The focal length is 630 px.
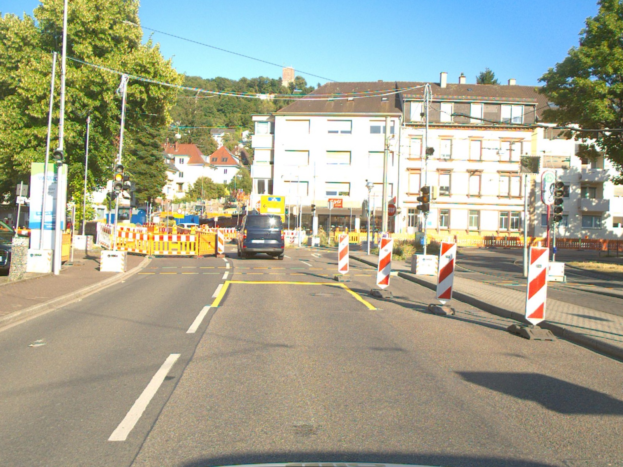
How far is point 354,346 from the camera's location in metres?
8.11

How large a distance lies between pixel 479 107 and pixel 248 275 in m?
49.0

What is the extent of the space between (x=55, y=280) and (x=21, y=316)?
5942 mm

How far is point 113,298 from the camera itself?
1312 centimetres

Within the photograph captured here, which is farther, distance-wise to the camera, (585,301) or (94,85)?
(94,85)

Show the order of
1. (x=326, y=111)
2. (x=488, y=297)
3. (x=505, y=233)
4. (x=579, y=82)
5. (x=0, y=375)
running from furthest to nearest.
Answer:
(x=326, y=111) → (x=505, y=233) → (x=579, y=82) → (x=488, y=297) → (x=0, y=375)

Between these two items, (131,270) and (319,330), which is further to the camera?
(131,270)

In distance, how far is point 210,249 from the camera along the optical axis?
98.8ft

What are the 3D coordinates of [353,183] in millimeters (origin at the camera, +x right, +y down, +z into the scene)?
(4173, -4775, 62726)

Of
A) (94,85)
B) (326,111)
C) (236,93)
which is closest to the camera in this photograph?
(236,93)

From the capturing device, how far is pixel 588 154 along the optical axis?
103ft

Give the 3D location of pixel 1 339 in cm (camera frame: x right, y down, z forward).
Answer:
(-426, 139, 859)

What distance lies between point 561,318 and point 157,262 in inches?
739

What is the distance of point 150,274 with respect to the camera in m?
19.6

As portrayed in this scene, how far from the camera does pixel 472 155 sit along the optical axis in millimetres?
62556

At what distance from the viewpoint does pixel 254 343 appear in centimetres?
825

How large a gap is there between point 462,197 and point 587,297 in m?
47.2

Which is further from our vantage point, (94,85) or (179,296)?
(94,85)

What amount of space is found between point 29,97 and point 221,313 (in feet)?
63.3

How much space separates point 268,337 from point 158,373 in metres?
2.35

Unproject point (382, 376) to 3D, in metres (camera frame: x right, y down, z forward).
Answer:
(0.75, 1.44, 6.64)

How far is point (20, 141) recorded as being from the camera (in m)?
26.8

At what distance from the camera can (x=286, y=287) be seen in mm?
15695
